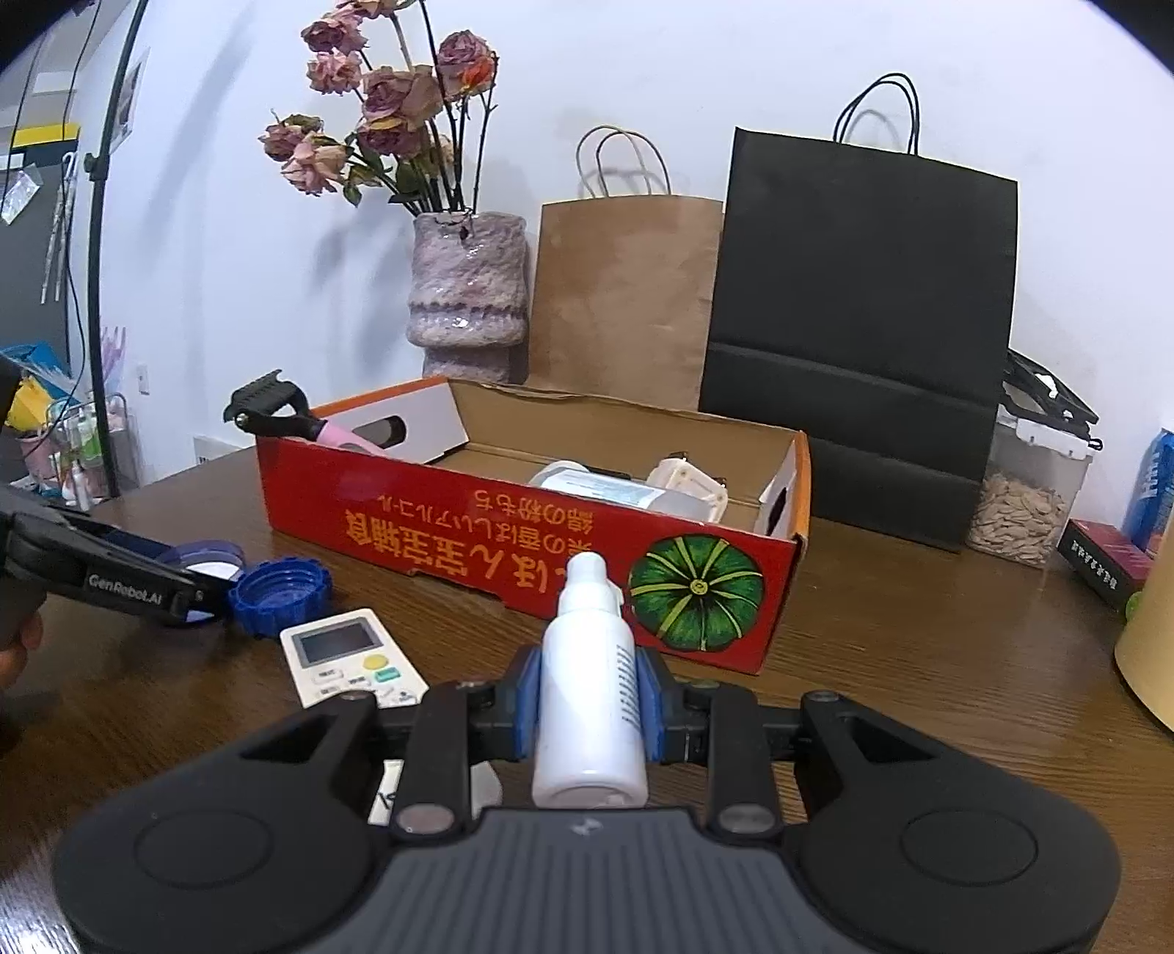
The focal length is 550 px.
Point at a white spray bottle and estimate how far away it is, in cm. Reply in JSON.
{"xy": [588, 661], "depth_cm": 12.5}
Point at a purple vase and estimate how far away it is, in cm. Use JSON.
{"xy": [470, 294], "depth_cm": 50.0}
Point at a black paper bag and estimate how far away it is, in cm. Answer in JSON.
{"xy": [859, 331], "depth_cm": 37.0}
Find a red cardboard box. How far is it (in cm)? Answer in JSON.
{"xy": [514, 544], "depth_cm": 25.1}
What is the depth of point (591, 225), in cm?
48.7
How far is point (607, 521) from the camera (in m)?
0.229
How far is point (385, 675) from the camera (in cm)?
18.9
